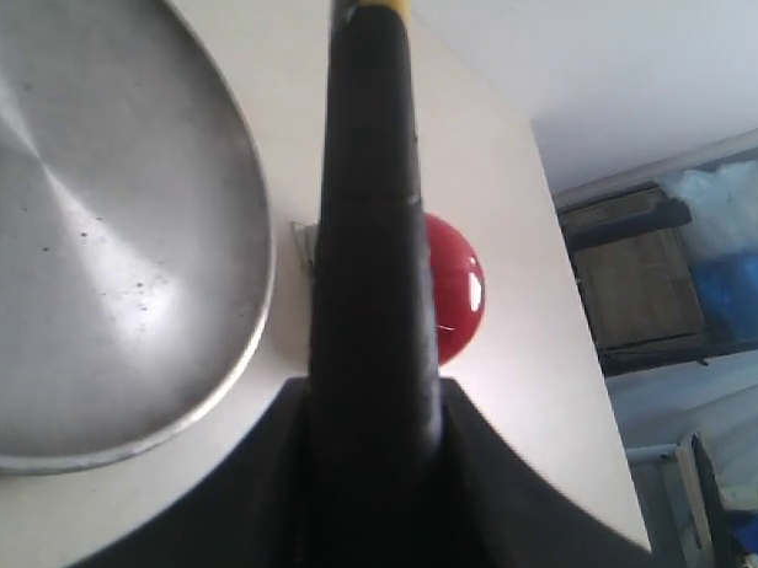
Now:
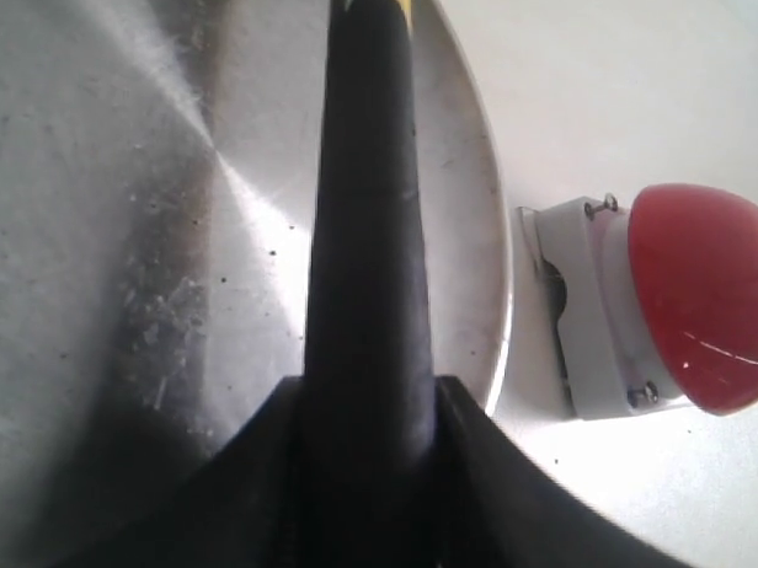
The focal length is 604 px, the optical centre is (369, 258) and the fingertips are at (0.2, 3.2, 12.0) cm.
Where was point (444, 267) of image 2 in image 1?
[224, 256]
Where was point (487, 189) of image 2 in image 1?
[259, 204]
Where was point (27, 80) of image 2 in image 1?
out of view
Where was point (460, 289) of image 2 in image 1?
[235, 271]
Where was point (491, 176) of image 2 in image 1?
[261, 194]
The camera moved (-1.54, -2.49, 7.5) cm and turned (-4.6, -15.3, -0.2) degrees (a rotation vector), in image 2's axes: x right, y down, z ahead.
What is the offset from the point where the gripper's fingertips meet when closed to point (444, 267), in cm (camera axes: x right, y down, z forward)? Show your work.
Same point in image 1: (224, 256)
Lens distortion: small
Corrected for the turn = (224, 256) rotated by (4.6, 15.3, 0.2) degrees = (388, 208)
Shift in y = 208 − 267 = -59 px
Pixels from centre = 208 − 258 = -50 px
Depth = (focal length × move down − pixels from centre × move ahead) ÷ shift = (604 × (-2.49) − (-50) × 7.5) ÷ (-59) = (-1503.96 − (-375)) ÷ (-59) = -1128.96 ÷ (-59) = 19.1 cm
Right of the camera = (x − centre x) × depth ÷ focal length = (444 − 369) × 19.1 ÷ 604 = 2.4 cm
Down from the camera = (y − centre y) × depth ÷ focal length = (267 − 258) × 19.1 ÷ 604 = 0.3 cm
Offset = (right, down, depth) − fingertips = (2.4, 0.3, 19.1) − (0.2, 3.2, 12.0) = (2.2, -2.9, 7.1) cm
Would closing now pinch that exact spot? no
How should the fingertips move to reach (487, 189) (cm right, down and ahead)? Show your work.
Same point in image 1: (259, 204)
Lens distortion: small
Corrected for the turn = (259, 204) rotated by (4.6, 15.3, 0.2) degrees = (422, 155)
Shift in x = 422 − 487 = -65 px
Pixels from centre = 422 − 369 = 53 px
Depth = (focal length × move right − pixels from centre × move ahead) ÷ shift = (604 × (-1.54) − 53 × 7.5) ÷ (-65) = (-930.16 − 397.5) ÷ (-65) = -1327.66 ÷ (-65) = 20.4 cm
Right of the camera = (x − centre x) × depth ÷ focal length = (487 − 369) × 20.4 ÷ 604 = 4.0 cm
Down from the camera = (y − centre y) × depth ÷ focal length = (189 − 258) × 20.4 ÷ 604 = -2.3 cm
Offset = (right, down, depth) − fingertips = (4.0, -2.3, 20.4) − (0.2, 3.2, 12.0) = (3.8, -5.5, 8.4) cm
Would closing now pinch that exact spot? no
